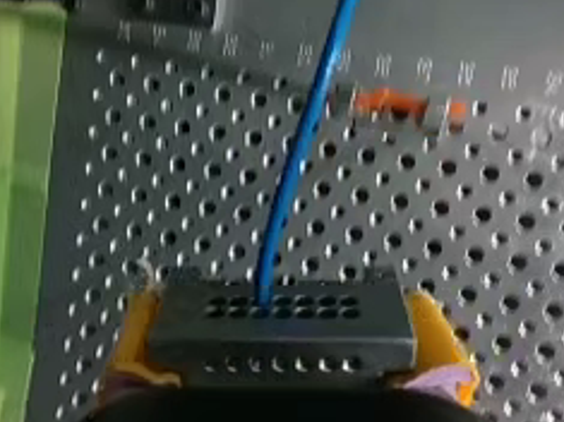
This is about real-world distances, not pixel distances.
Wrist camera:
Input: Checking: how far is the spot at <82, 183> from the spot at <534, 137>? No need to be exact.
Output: approx 24 centimetres
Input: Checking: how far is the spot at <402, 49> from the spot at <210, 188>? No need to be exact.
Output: approx 12 centimetres
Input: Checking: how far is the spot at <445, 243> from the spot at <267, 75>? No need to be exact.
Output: approx 12 centimetres
